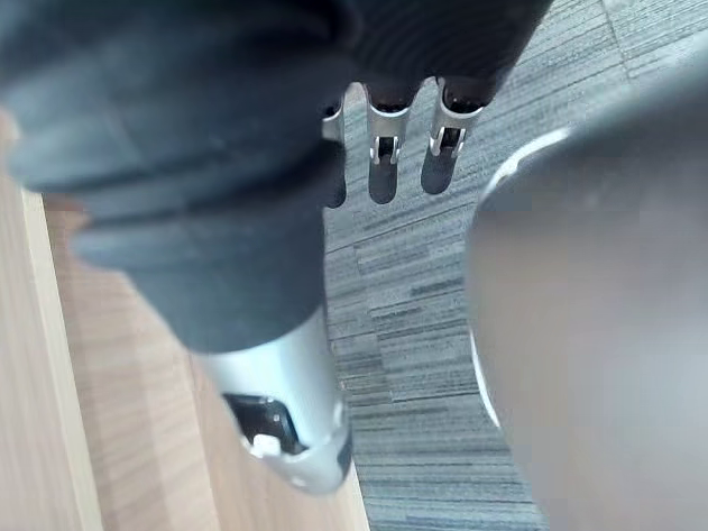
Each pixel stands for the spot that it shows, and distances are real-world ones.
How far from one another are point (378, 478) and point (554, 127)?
0.688m

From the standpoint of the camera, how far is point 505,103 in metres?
0.560

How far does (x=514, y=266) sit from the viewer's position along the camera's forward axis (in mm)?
75

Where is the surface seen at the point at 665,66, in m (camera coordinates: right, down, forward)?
(0.420, -0.268, 0.474)

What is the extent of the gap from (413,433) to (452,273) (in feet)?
1.007

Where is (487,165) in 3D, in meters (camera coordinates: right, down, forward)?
(0.218, -0.163, 0.573)

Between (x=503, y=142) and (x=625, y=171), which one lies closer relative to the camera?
(x=625, y=171)

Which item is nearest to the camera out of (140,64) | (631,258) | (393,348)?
(140,64)

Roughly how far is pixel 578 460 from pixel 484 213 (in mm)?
58

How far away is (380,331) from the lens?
656 millimetres

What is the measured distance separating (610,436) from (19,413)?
1.636 ft

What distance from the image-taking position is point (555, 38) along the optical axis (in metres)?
0.529

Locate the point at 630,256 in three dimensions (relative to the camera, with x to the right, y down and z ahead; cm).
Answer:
(4.6, -0.1, 5.9)

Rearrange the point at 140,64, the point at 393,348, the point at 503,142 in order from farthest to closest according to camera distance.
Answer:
1. the point at 393,348
2. the point at 503,142
3. the point at 140,64

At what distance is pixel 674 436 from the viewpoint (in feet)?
0.183

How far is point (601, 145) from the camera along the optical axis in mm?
68

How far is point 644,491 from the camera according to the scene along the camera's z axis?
0.062 metres

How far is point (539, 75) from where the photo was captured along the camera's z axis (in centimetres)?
54.0

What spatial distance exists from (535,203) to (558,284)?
0.059 ft

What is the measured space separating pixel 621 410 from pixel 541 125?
585 mm

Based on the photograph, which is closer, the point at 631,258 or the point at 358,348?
the point at 631,258

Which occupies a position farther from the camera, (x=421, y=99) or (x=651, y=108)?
(x=421, y=99)

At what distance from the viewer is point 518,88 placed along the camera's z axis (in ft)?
1.810
